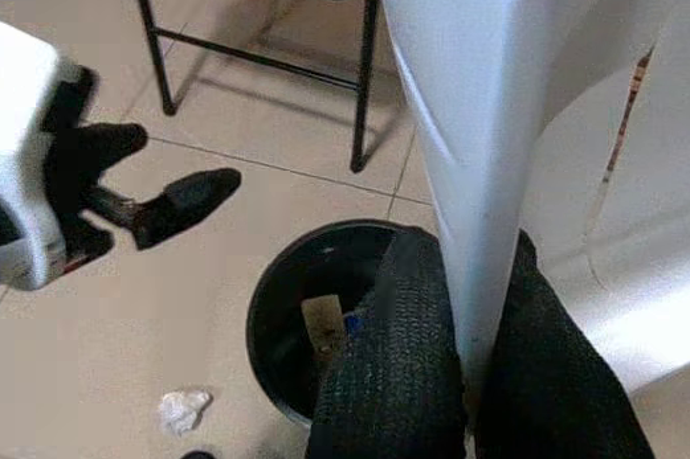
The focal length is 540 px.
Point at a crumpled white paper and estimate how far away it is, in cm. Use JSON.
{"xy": [183, 410], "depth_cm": 76.4}
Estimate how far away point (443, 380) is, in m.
0.058
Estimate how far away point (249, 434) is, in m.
0.774
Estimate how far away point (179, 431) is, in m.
0.765
